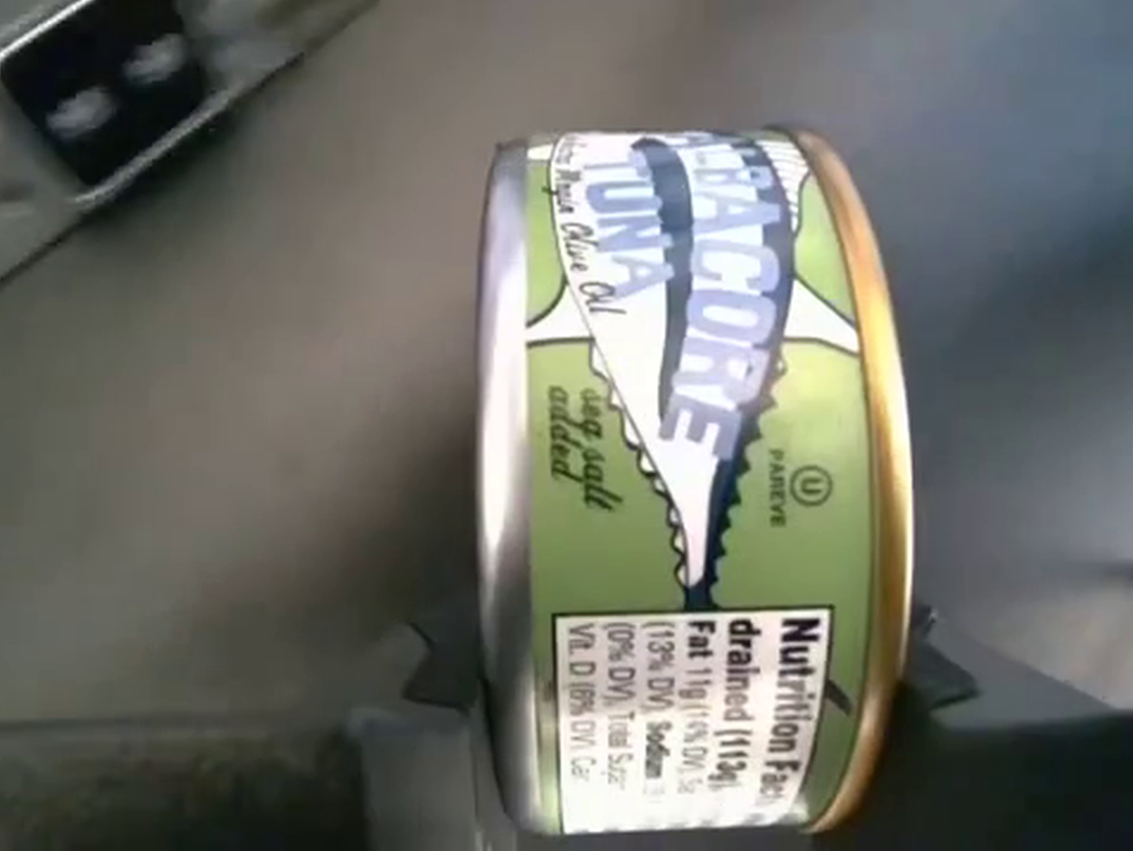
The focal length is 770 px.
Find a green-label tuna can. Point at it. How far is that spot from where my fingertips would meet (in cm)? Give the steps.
Where the fingertips would meet: pixel (658, 555), depth: about 10.9 cm
Green-label tuna can: pixel (699, 490), depth: about 6.0 cm
Ahead = object depth - fingertip depth = 6.0 - 10.9 = -4.9 cm
Right of the fingertips: about -0.2 cm
Down from the fingertips: about -1.3 cm
Distance = sqrt(ahead^2 + right^2 + down^2) = sqrt((-4.9)^2 + (-0.2)^2 + (-1.3)^2) = 5.1 cm
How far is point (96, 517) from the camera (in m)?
0.158
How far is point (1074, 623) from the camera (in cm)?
21.8
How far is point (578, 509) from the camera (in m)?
0.060
